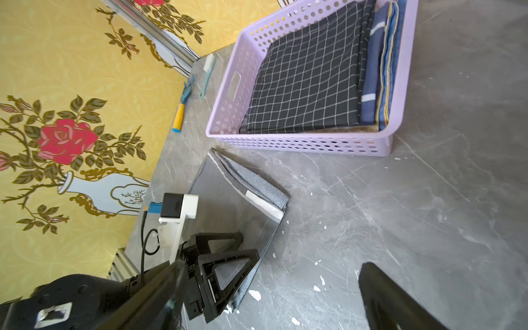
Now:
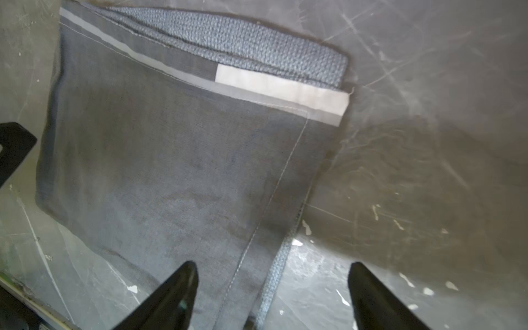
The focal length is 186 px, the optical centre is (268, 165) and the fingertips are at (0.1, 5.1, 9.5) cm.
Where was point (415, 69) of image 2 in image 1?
[369, 203]
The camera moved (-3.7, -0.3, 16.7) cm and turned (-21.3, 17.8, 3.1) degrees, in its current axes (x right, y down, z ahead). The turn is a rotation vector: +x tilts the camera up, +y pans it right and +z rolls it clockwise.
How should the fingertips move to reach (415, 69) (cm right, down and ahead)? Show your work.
Same point in image 1: (369, 203)
Lens distortion: small
With the camera's turn undone = (369, 203) rotated by (21.3, -17.8, -3.1) degrees = (303, 129)
Shift in x = 303 - 415 = -112 px
Pixels from centre = 303 - 268 = 35 px
Depth = (focal length * move right - pixels from centre * move ahead) / shift = (186 * (-3.7) - 35 * 16.7) / (-112) = (-688.2 - 584.5) / (-112) = -1272.7 / (-112) = 11.4 cm
Right of the camera: about 9.0 cm
Down from the camera: about -5.5 cm
Offset = (right, down, depth) - fingertips = (9.0, -5.5, 11.4) - (0.1, 5.1, 9.5) = (8.9, -10.6, 1.9) cm
Would closing now pinch that exact spot? no
